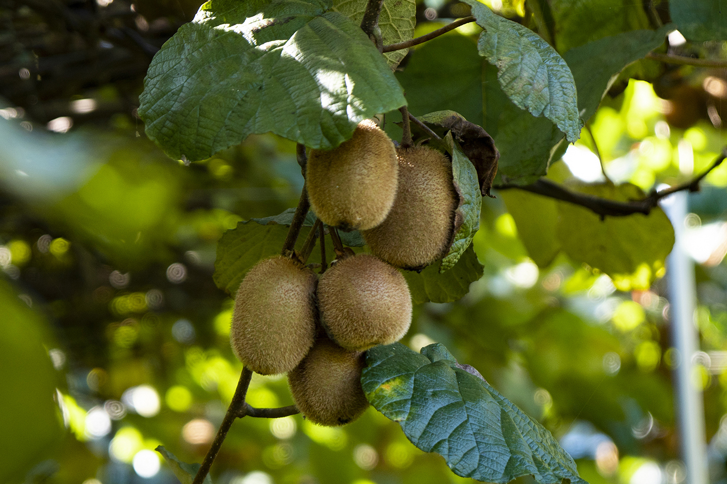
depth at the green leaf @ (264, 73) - 23 inches
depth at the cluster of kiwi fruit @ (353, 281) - 24 inches
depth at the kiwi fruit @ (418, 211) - 24 inches
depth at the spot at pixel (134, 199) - 13 inches
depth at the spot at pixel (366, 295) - 24 inches
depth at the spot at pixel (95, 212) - 12 inches
